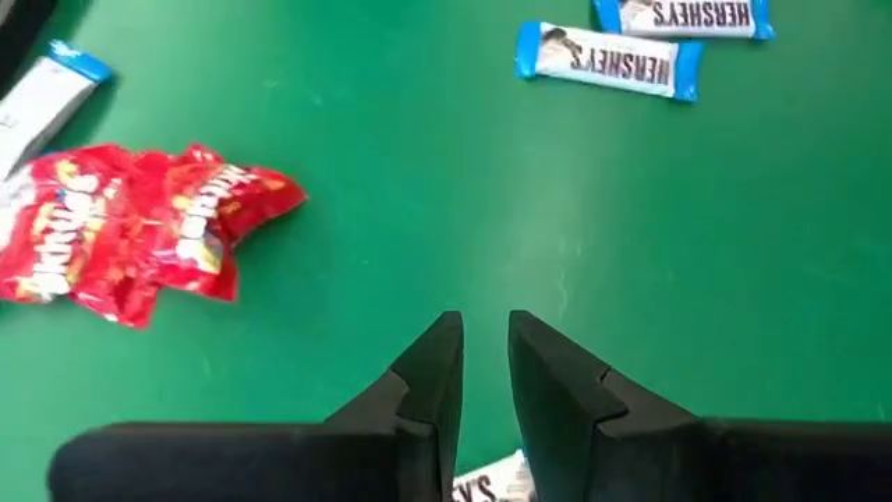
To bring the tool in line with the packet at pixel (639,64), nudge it right.
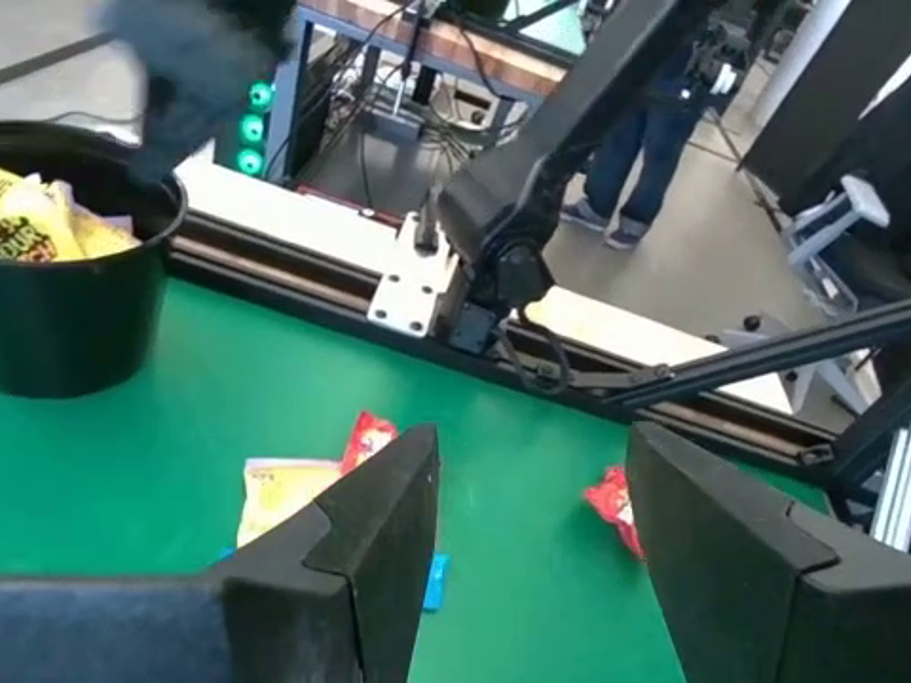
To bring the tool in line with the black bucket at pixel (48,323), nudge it left.
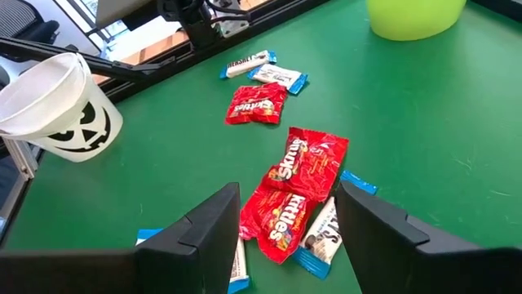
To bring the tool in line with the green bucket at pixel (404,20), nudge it right.
